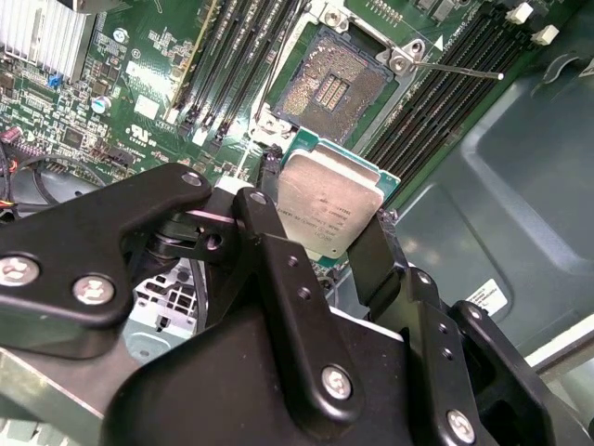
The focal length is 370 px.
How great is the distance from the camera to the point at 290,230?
152 mm

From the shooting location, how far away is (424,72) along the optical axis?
0.22 m

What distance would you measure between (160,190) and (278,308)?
0.149 ft

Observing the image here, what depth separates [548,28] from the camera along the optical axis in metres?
0.19

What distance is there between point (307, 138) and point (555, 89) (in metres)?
0.15

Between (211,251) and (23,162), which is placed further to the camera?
(23,162)

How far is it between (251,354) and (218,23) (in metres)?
0.19

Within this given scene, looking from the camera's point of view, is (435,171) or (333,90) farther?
(435,171)

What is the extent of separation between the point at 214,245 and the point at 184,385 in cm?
5.5

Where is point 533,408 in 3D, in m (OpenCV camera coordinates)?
(0.057, 0.045, 0.088)

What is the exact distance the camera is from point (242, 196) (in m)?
0.11

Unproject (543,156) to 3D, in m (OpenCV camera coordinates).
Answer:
(0.126, -0.032, 0.184)

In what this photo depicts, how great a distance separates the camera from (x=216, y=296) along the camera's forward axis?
0.10 meters

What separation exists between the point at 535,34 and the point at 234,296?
211 millimetres

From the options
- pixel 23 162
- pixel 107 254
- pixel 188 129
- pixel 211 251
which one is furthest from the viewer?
pixel 23 162

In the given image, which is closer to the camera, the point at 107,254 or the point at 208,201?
the point at 107,254

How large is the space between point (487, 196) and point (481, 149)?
0.04 meters

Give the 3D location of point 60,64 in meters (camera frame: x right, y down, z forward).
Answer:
(-0.135, -0.089, 0.209)

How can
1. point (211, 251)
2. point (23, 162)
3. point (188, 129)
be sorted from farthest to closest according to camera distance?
point (23, 162), point (188, 129), point (211, 251)

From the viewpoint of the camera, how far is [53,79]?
0.718 feet

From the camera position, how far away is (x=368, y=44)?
209 mm

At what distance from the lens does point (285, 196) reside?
0.470 feet

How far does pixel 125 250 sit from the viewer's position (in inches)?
3.21
